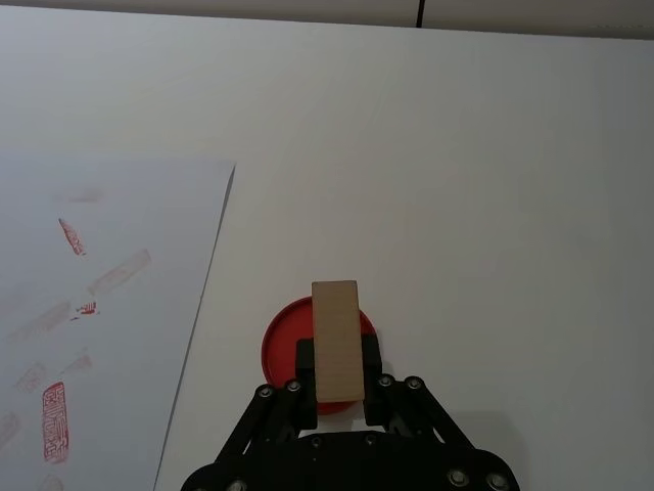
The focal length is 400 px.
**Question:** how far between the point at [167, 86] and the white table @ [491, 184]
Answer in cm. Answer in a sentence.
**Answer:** The real-world distance between the point at [167, 86] and the white table @ [491, 184] is approximately 27.3cm.

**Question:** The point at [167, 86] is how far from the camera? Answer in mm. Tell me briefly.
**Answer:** From the lens, the point at [167, 86] is about 340mm away.

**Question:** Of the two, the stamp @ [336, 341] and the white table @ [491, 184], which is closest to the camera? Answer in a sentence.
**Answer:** Between the stamp @ [336, 341] and the white table @ [491, 184], the one that comes first in depth is the stamp.

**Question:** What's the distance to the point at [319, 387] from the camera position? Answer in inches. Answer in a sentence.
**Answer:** In this image, the depth of the point at [319, 387] is roughly 6.2in.

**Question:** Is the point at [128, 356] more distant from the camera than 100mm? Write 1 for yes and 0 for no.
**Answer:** 1

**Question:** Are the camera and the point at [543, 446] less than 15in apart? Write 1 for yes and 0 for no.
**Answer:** 1

